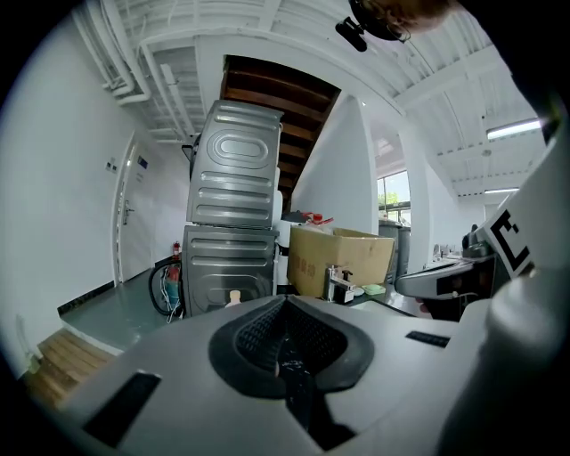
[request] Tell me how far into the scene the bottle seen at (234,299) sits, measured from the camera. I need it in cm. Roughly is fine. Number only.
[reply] 35
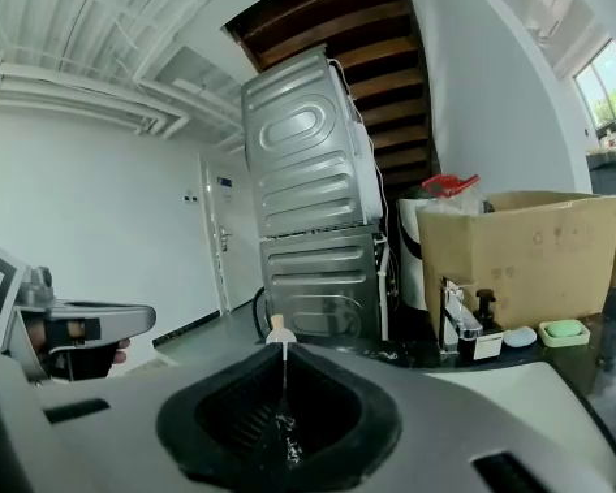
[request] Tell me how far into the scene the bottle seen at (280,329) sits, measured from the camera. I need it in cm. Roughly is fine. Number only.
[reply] 46
